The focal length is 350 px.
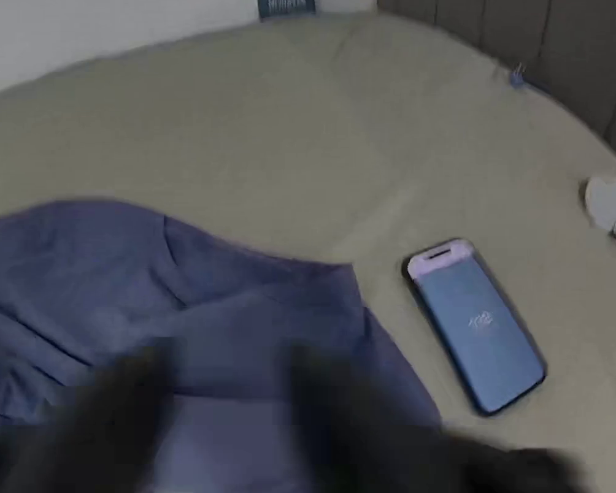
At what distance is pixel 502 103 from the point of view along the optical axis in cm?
43.7

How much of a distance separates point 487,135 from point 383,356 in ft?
1.061

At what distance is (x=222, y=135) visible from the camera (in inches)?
17.13

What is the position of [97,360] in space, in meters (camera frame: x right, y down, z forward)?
(-0.160, 0.097, 0.235)

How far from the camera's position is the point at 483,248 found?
1.014 feet

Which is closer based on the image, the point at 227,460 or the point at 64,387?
the point at 227,460

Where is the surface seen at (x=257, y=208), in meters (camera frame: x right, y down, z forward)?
(-0.051, -0.038, 0.347)

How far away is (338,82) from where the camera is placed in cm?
51.9

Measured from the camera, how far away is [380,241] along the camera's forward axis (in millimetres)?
320

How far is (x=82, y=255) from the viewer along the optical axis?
30.3 cm

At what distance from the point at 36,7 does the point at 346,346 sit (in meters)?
1.153

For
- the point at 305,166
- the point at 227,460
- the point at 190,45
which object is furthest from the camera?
the point at 190,45

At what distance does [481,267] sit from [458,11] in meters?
0.578

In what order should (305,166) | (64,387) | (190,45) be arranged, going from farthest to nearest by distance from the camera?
(190,45) > (305,166) > (64,387)

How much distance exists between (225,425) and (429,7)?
2.815ft

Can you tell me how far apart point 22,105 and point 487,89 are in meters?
0.968

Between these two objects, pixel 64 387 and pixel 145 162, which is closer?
pixel 64 387

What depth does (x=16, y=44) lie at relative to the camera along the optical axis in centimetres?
66.6

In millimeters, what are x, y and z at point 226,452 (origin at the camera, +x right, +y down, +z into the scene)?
(-43, 129, 191)

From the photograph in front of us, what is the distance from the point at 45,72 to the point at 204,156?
883mm

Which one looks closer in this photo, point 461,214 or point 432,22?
point 461,214

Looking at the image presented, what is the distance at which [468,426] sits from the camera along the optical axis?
22.0 centimetres

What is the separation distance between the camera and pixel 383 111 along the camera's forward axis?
451 millimetres
